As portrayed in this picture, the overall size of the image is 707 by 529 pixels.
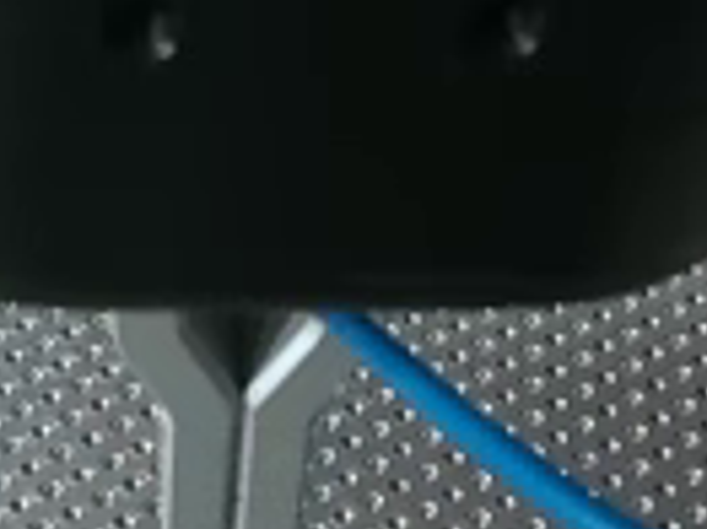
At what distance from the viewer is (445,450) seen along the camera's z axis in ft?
2.126

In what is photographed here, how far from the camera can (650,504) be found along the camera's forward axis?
2.105 feet

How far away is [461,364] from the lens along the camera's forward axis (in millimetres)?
690

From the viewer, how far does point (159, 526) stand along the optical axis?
596 mm

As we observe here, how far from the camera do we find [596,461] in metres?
0.657

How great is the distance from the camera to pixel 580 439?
2.181 ft

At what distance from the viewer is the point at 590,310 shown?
729 mm

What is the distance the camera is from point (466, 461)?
25.42 inches

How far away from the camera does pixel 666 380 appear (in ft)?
2.295
